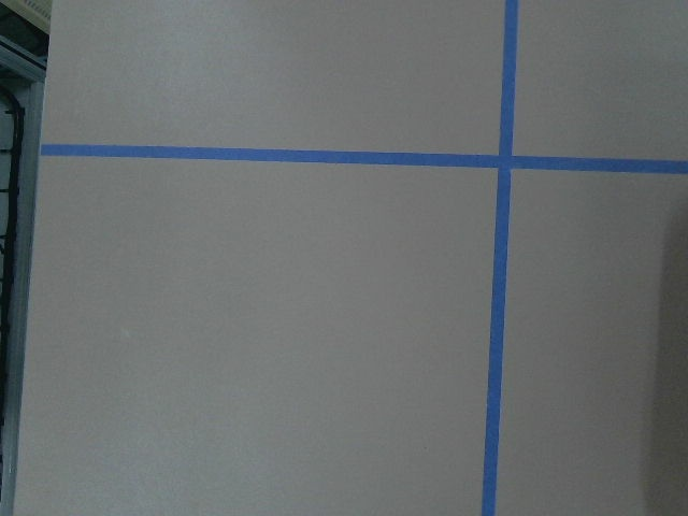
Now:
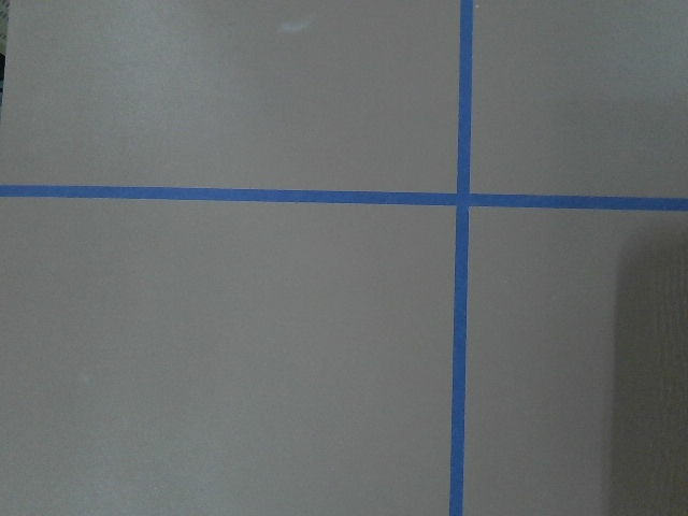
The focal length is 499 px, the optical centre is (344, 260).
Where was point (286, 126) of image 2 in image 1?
[326, 86]
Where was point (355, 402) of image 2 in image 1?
[391, 363]
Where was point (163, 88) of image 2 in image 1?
[205, 48]
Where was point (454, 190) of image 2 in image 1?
[496, 152]
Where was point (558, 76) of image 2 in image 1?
[607, 36]
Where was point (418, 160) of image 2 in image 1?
[460, 122]
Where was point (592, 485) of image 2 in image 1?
[630, 452]
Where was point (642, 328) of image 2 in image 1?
[687, 295]
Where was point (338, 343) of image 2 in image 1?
[374, 304]
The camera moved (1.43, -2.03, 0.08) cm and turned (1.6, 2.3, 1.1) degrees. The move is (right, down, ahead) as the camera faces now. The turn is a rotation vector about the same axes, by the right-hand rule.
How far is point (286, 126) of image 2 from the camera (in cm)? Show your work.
In image 1: (326, 86)
Lens distortion: small
Corrected for the turn = (326, 86) rotated by (-1.6, -2.3, -1.1) degrees = (303, 102)
Shift in y = 102 - 126 = -24 px
Pixels from centre = 102 - 260 = -158 px
Depth = (focal length × move down - pixels from centre × move ahead) / shift = (499 × (-2.03) - (-158) × 0.08) / (-24) = (-1012.97 - (-12.64)) / (-24) = -1000.33 / (-24) = 41.7 cm
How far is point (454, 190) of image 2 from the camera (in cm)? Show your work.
In image 1: (496, 152)
Lens distortion: small
Corrected for the turn = (496, 152) rotated by (-1.6, -2.3, -1.1) degrees = (472, 165)
Shift in y = 165 - 190 = -25 px
Pixels from centre = 165 - 260 = -95 px
Depth = (focal length × move down - pixels from centre × move ahead) / shift = (499 × (-2.03) - (-95) × 0.08) / (-25) = (-1012.97 - (-7.6)) / (-25) = -1005.37 / (-25) = 40.2 cm
